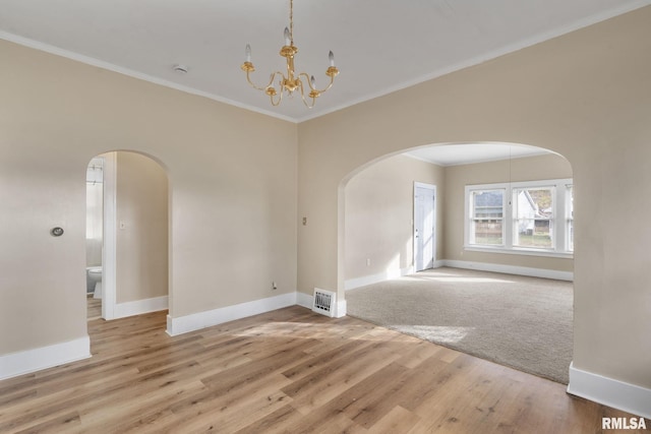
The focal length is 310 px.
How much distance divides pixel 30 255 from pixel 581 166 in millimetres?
4738

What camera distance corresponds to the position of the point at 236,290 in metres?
4.12

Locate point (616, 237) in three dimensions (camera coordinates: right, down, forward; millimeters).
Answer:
(2190, 153, 2301)

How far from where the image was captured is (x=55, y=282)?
286cm

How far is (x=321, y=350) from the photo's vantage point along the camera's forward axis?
321 cm

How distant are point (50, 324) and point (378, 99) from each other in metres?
4.16

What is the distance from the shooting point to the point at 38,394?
2.40 m

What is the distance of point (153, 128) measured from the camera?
11.2ft

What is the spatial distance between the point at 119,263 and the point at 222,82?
277 centimetres

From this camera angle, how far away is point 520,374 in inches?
108

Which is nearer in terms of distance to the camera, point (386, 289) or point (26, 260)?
point (26, 260)

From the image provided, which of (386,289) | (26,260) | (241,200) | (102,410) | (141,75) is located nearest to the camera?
(102,410)

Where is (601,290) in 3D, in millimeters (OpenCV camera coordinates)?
(2131, 565, 2363)

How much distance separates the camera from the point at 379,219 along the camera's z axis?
654cm

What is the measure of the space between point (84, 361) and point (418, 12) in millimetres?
4233

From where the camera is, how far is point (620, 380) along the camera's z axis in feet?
7.43

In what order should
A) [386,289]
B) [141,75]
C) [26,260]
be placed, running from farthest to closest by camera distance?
[386,289]
[141,75]
[26,260]

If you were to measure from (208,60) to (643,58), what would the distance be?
3548mm

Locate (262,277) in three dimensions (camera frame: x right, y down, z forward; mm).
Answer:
(-901, 879, 4410)

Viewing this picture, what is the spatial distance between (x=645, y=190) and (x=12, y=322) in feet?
16.9

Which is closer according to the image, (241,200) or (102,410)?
(102,410)

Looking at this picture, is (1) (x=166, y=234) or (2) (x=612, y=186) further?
(1) (x=166, y=234)

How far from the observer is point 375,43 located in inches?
107
